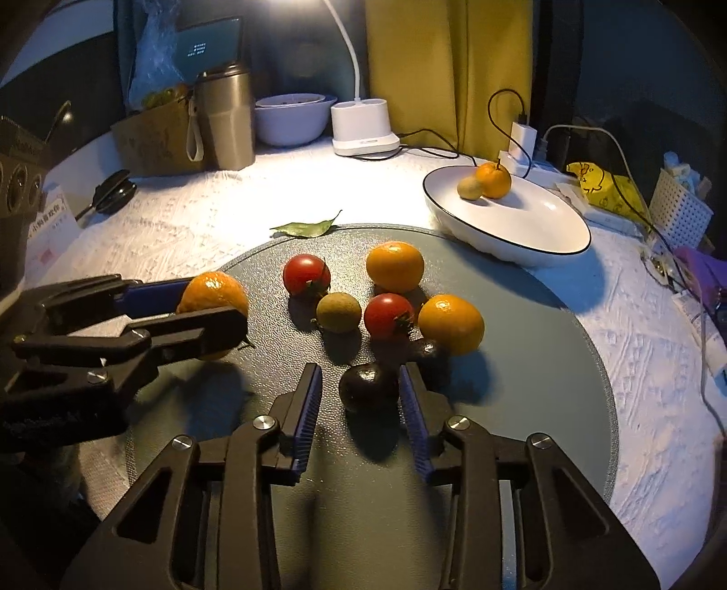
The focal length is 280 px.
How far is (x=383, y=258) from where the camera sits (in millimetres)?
168

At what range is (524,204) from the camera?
0.270 metres

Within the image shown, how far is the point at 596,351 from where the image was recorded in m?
0.144

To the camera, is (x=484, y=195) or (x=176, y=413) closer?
(x=176, y=413)

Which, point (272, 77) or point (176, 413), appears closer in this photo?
point (176, 413)

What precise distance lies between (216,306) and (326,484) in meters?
0.094

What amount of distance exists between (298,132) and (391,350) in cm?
38.2

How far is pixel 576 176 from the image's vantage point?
0.304 meters

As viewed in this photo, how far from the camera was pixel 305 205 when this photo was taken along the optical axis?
0.891 feet

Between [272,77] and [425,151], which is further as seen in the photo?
[272,77]

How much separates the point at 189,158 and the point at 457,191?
355 mm

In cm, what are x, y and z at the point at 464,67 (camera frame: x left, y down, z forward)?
(-15.6, -34.4, 29.2)

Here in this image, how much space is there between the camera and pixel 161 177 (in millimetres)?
369

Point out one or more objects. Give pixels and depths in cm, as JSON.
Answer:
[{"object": "orange", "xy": [450, 323], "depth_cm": 13.4}, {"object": "white dish", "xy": [522, 254], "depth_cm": 17.5}, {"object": "round grey mat", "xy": [545, 345], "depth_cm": 15.1}, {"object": "dark plum", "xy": [369, 386], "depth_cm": 11.7}, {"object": "small green fruit", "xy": [338, 312], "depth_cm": 15.1}]

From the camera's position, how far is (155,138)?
1.010ft

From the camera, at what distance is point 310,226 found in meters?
0.240

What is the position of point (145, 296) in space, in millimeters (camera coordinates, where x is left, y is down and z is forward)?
(113, 0, 116)

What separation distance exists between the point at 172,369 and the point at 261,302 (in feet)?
0.249
